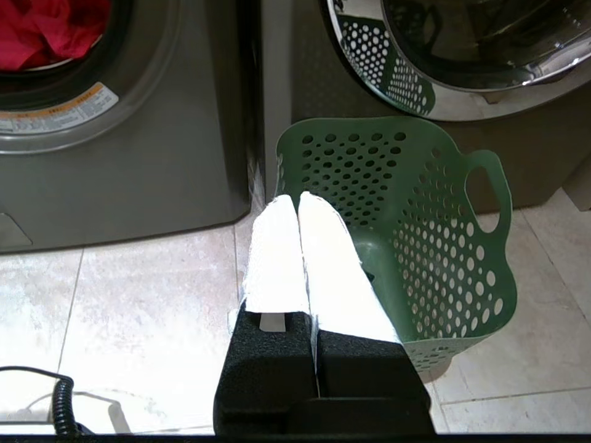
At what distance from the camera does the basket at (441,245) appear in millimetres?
658 millimetres
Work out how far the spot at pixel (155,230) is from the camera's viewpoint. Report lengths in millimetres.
825 millimetres
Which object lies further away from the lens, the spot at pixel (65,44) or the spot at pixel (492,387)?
the spot at pixel (492,387)
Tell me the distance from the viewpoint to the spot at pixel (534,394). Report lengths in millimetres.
708 millimetres
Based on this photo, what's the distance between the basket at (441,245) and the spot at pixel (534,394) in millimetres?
314 millimetres
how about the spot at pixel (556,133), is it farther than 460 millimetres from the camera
yes
